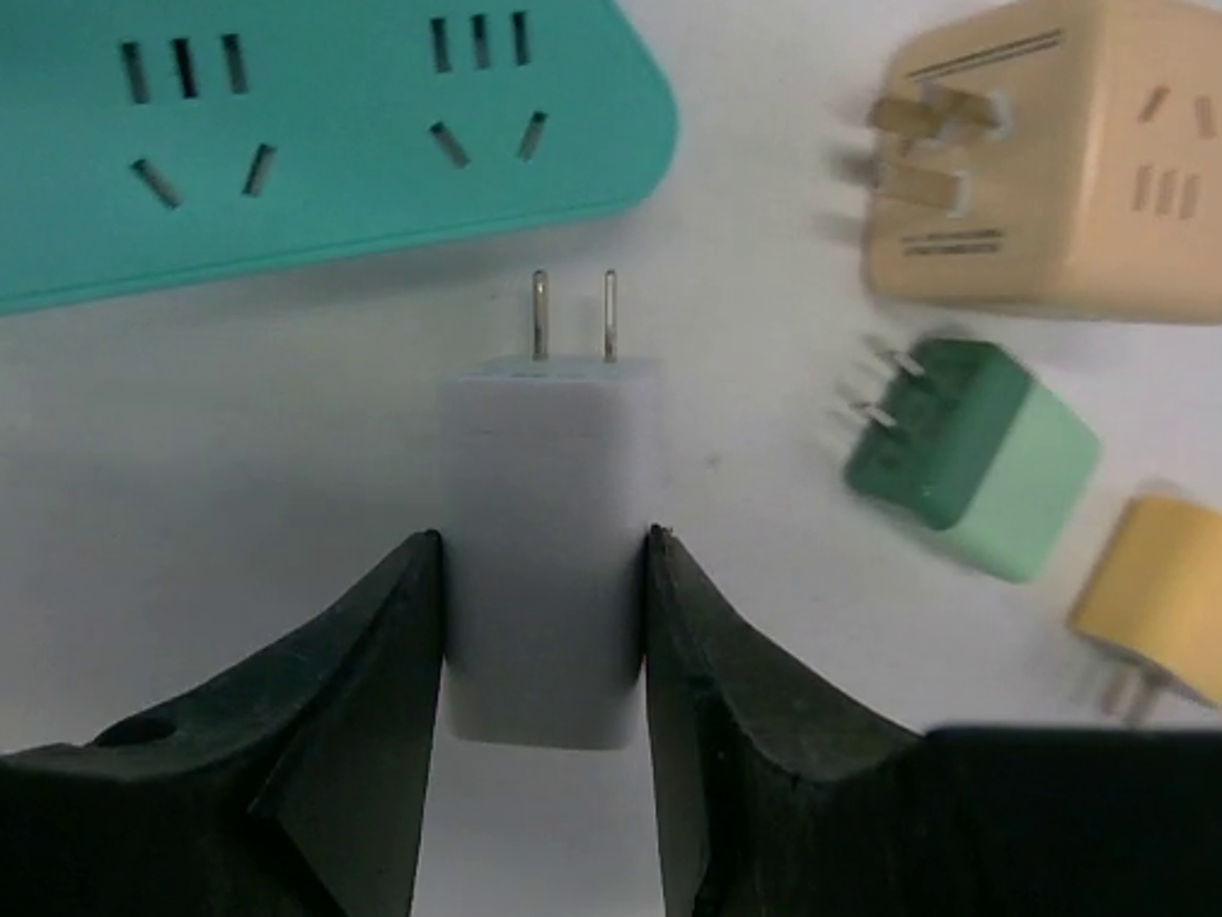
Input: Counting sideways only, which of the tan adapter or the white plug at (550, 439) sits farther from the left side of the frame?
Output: the tan adapter
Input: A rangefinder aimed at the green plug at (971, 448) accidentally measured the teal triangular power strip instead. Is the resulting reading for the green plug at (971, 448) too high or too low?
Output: too low
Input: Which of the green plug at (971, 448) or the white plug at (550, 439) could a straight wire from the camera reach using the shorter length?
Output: the white plug
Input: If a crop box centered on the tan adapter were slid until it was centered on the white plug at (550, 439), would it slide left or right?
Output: left
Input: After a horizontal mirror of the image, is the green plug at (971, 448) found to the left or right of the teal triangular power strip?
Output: left
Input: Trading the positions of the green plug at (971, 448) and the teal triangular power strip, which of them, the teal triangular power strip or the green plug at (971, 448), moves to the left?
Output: the green plug
